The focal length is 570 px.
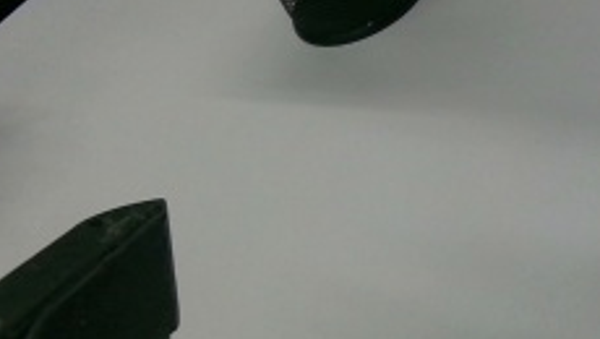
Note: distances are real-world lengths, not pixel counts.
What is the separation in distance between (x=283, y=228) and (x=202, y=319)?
0.154ft

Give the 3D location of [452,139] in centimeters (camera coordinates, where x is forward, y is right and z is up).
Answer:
(22.2, 6.1, 1.2)

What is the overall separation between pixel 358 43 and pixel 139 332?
24.0cm

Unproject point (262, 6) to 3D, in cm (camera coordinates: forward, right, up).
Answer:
(38.0, -2.3, 10.6)

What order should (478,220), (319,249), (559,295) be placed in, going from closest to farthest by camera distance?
(559,295) → (478,220) → (319,249)

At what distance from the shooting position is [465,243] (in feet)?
0.62

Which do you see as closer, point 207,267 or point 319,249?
point 319,249

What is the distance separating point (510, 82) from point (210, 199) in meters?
0.14

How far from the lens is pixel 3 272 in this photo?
0.32 metres

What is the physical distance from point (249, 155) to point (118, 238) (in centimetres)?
20.4

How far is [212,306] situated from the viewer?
229 mm

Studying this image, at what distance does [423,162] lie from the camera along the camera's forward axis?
8.73 inches

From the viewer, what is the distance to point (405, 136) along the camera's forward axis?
0.24 metres

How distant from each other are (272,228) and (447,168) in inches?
3.03

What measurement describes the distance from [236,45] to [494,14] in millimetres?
164

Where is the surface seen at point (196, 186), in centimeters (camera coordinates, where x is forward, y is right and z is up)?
(28.5, -4.8, -0.8)

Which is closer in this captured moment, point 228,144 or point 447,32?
point 447,32

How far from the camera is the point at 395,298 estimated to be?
0.619 ft

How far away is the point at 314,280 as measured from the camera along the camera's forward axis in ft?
0.69

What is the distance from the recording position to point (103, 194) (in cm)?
32.1

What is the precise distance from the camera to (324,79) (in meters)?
0.29

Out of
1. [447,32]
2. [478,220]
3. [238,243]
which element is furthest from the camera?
[447,32]

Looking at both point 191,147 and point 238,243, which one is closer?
point 238,243
